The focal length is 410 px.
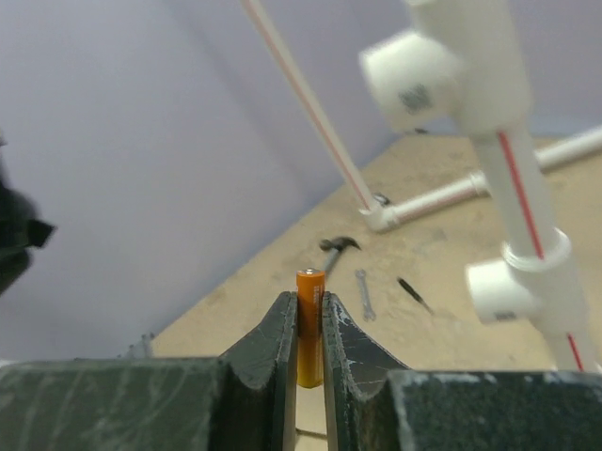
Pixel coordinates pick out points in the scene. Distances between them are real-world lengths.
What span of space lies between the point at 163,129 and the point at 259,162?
0.634 feet

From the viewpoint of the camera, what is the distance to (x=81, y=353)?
0.780m

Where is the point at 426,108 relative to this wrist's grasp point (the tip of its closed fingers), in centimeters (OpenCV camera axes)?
(4.7, -7.6, 1.8)

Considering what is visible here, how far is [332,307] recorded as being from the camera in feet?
0.395

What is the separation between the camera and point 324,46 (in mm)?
850

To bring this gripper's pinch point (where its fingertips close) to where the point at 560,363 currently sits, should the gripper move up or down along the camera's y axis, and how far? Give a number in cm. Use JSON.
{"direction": "down", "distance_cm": 6.4}

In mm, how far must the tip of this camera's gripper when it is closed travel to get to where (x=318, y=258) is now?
563

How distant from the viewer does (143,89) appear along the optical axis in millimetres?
730

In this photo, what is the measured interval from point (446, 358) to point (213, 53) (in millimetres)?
655

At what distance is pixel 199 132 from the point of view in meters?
0.784

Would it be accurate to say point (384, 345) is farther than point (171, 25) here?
No

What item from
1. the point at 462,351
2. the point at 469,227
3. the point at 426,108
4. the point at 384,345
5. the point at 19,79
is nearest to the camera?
the point at 426,108

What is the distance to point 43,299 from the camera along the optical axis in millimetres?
734

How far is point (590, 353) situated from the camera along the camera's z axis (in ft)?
0.834

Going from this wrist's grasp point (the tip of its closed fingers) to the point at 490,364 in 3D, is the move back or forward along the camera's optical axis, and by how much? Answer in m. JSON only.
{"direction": "forward", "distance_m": 0.233}

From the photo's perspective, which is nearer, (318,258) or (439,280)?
(439,280)

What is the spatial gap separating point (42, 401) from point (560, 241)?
9.24 inches

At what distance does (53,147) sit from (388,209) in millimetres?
563

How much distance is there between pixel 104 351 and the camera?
2.616ft

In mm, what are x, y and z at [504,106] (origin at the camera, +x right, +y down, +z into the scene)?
(83, -48, 162)

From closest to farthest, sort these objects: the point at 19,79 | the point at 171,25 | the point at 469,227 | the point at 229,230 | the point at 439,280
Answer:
the point at 439,280 < the point at 469,227 < the point at 19,79 < the point at 171,25 < the point at 229,230

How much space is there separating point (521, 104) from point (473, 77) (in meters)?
0.026

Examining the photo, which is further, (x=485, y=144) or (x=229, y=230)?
(x=229, y=230)

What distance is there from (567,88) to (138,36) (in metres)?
0.689

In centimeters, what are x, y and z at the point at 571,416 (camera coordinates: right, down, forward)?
(2.1, 1.5, 3.0)

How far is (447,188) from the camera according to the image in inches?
24.15

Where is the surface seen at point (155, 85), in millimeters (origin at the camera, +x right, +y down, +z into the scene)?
(-258, -250, 736)
